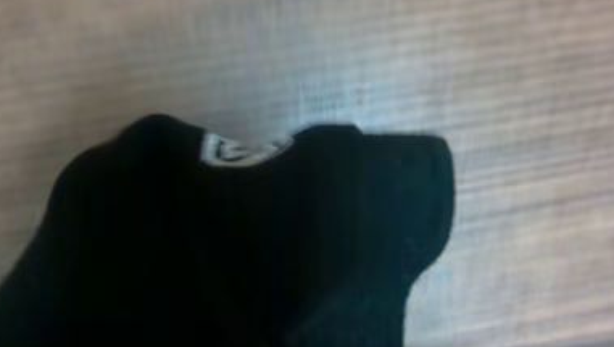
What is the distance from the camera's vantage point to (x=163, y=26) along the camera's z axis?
108mm

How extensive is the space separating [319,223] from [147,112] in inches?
1.69

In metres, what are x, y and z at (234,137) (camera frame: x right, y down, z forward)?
(-0.015, -0.007, 0.109)

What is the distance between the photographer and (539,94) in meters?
0.120

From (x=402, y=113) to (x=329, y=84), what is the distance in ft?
0.055

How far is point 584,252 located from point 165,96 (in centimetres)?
9.5

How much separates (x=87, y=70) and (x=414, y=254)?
79 mm

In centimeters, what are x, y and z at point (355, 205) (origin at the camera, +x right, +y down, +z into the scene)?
(1.0, 0.7, 11.1)

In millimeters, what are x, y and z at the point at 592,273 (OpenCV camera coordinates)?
(60, 21, 118)

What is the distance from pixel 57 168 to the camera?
4.06 inches

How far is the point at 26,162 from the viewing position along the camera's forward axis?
0.102 m

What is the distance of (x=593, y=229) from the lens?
0.119 metres

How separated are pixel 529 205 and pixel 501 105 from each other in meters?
0.022

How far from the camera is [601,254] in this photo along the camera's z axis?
119 mm

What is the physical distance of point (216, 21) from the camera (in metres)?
0.110

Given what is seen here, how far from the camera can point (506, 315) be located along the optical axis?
11.5 cm

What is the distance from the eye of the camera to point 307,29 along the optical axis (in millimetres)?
113
